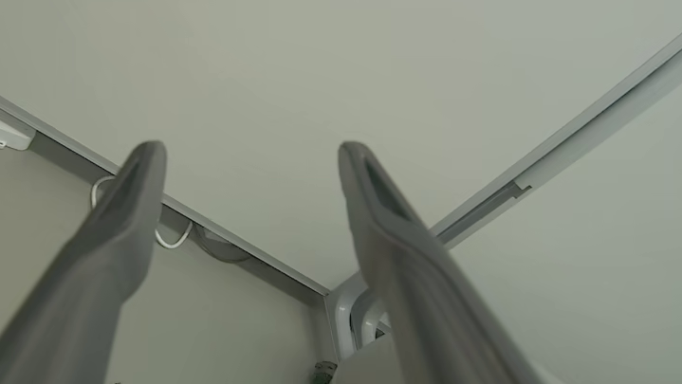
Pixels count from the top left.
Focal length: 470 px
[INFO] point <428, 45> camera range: 713 millimetres
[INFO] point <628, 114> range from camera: 842 millimetres
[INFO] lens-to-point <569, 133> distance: 854 millimetres
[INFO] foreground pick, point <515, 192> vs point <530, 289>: point <515, 192>
